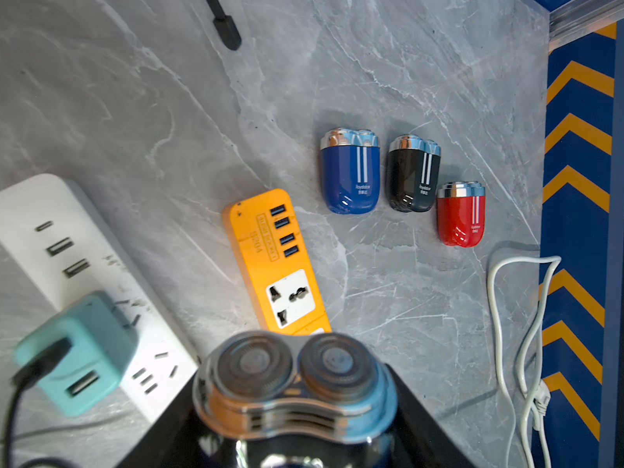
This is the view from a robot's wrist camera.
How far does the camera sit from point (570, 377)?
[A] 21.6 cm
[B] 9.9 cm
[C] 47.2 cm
[C]
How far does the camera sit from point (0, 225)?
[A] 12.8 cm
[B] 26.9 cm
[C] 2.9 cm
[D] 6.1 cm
[A]
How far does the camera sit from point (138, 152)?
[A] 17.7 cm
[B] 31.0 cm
[A]
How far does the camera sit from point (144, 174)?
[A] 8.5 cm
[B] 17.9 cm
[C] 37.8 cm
[B]
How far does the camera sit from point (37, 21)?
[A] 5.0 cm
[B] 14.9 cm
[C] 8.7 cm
[B]
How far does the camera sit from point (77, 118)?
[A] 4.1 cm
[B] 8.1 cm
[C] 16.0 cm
[C]
